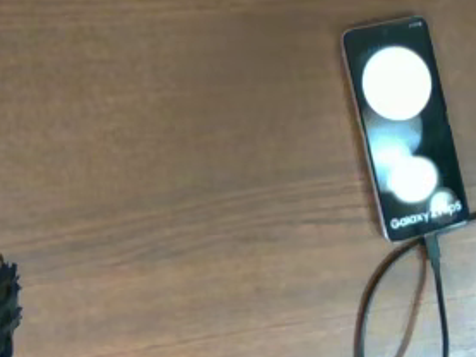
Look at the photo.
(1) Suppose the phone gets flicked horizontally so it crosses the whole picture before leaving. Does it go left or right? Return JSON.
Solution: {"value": "left"}
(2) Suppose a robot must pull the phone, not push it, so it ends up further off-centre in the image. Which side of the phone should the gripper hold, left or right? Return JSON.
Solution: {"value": "right"}
